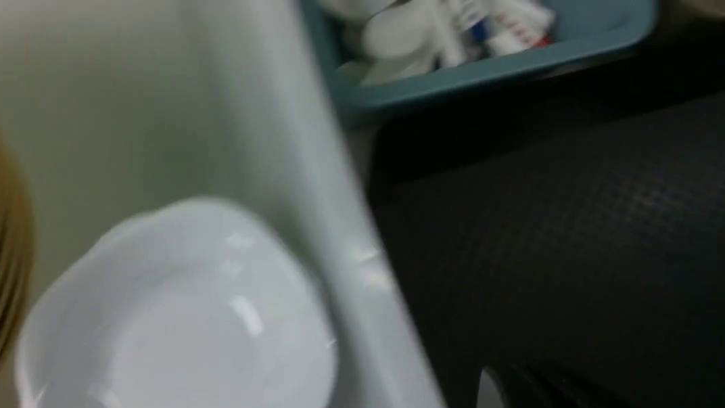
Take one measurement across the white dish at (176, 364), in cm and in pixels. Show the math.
Physical size: about 13.3 cm
Edge pixels: (19, 343), (335, 343)
Size in the image = 335 - 19 = 316 px
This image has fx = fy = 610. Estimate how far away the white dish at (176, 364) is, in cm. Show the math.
Depth = focal length * physical size / size in the image = 610 * 13.3 / 316 = 25.7 cm
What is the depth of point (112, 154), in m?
0.427
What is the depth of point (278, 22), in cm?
31.4
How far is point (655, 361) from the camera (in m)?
0.412
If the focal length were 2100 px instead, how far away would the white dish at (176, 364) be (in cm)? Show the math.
Depth = focal length * physical size / size in the image = 2100 * 13.3 / 316 = 88.4 cm
